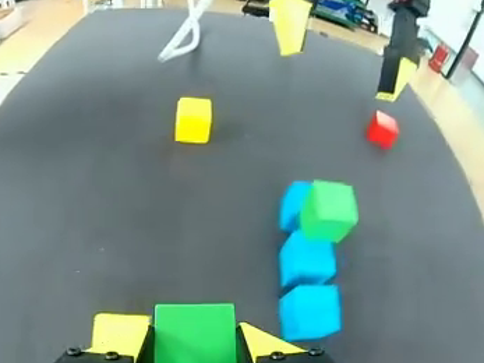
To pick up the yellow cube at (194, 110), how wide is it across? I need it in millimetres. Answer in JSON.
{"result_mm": 31}
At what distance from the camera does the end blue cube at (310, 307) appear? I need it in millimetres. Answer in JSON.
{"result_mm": 169}
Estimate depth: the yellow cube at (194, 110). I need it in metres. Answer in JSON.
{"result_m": 0.256}
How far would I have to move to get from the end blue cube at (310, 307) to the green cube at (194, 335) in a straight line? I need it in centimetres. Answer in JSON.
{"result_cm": 9.9}
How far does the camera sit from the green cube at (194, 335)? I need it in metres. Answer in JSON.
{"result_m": 0.099}
